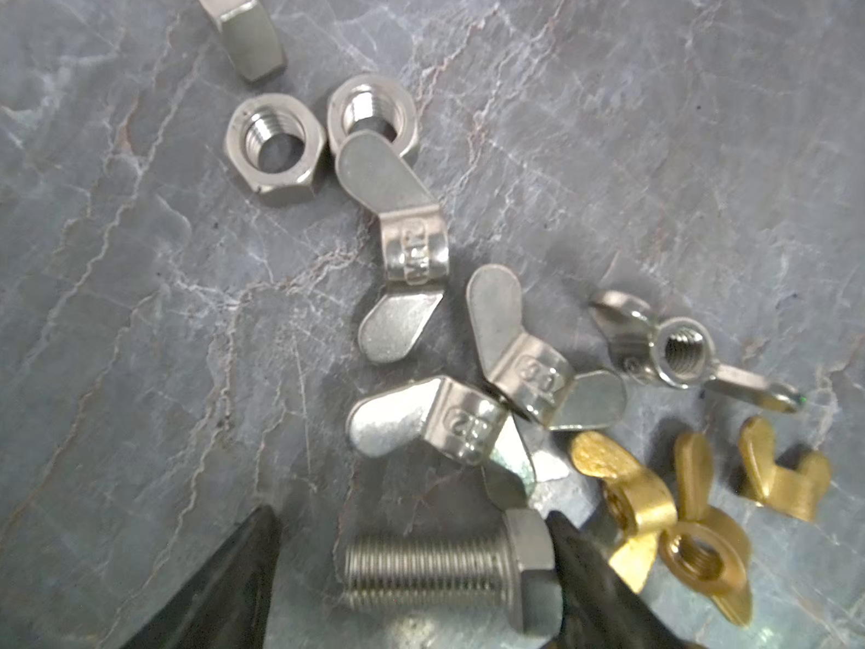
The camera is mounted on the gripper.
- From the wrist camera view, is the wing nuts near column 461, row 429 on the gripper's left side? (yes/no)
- no
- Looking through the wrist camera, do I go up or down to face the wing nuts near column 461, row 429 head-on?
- up
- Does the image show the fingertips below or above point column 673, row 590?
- above
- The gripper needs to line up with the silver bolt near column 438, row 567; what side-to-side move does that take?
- right by 0.8cm
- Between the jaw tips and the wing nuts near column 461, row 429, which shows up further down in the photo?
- the jaw tips
